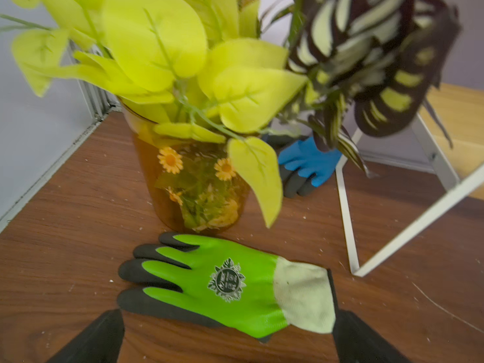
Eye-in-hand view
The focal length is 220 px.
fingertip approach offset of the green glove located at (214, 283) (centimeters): 11.1
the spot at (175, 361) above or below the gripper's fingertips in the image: below
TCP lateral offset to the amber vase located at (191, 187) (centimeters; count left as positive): +3.3
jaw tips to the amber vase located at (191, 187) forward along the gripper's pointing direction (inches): 5.7
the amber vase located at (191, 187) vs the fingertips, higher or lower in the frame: higher
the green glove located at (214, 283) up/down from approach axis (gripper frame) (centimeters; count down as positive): +11.2
